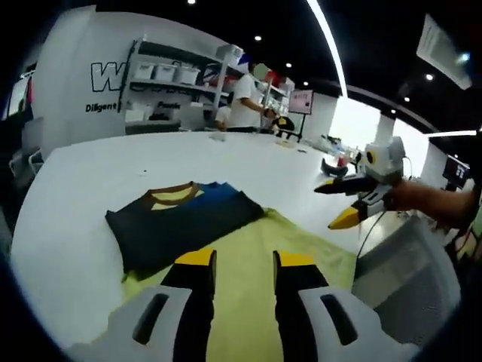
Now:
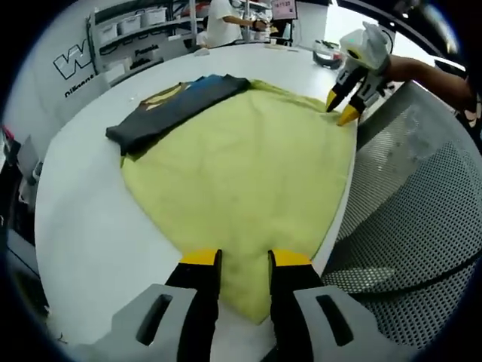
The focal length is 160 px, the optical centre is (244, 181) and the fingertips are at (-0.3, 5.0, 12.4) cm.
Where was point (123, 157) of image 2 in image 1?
[126, 275]
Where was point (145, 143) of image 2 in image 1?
[149, 266]
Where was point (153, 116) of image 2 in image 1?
[157, 226]
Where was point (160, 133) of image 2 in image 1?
[164, 260]
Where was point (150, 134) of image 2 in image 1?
[154, 257]
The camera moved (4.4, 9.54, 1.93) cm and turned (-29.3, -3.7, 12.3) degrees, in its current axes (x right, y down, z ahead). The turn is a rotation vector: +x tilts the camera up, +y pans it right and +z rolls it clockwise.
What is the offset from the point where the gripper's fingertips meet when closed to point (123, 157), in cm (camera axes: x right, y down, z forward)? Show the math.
Same point in image 1: (126, 275)
Lens distortion: too large to triangulate
Depth by eye ≈ 17.4 cm
Right of the camera ≈ -16.8 cm
Down from the camera ≈ -3.2 cm
From the fingertips = (right, down, depth) - fingertips = (-16.8, -3.2, 17.4) - (-0.3, 5.0, 12.4) = (-16.5, -8.2, 5.0) cm
If I closed now, would that point be between the fingertips? no
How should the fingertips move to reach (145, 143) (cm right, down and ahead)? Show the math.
Same point in image 1: (149, 266)
Lens distortion: too large to triangulate
Depth by eye ≈ 19.7 cm
Right of the camera ≈ -14.5 cm
Down from the camera ≈ -5.5 cm
From the fingertips = (right, down, depth) - fingertips = (-14.5, -5.5, 19.7) - (-0.3, 5.0, 12.4) = (-14.2, -10.5, 7.3) cm
If I closed now, would that point be between the fingertips? no
